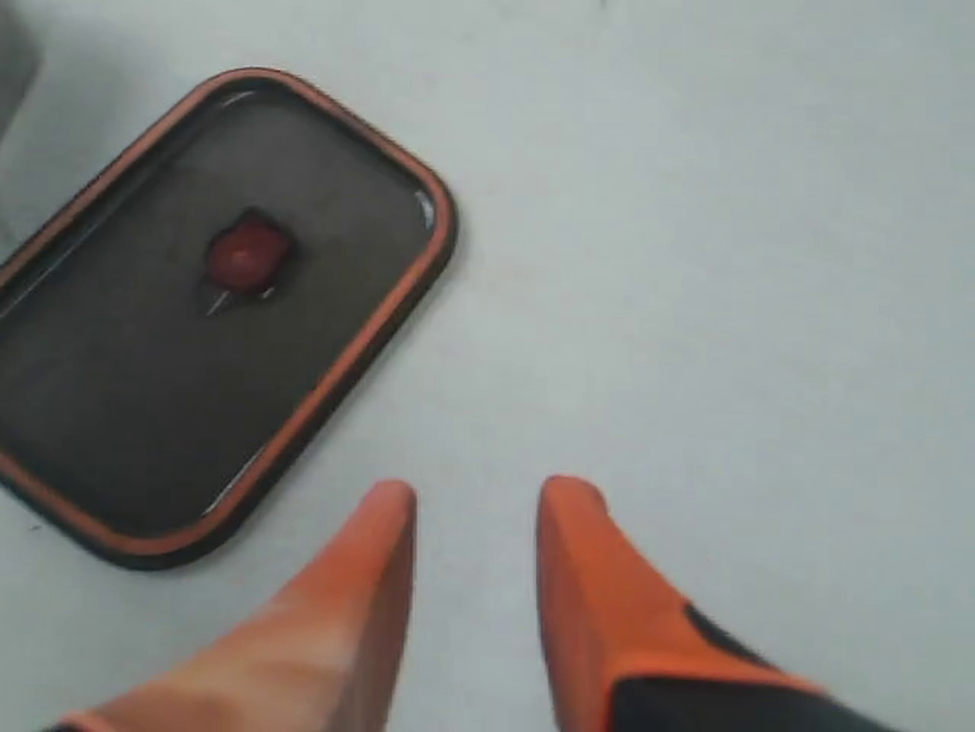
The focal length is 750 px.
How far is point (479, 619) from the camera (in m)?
0.318
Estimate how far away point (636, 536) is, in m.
0.339
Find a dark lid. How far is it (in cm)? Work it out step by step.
Pixel: (168, 397)
Edge pixels: (32, 507), (350, 111)
Apparent span = √((350 − 32)² + (507 − 111)²) = 508 px
True span ≈ 22.8 cm
Distance = focal length × true span / apparent span = 750 × 22.8 / 508 = 33.7 cm
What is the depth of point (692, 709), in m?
0.062
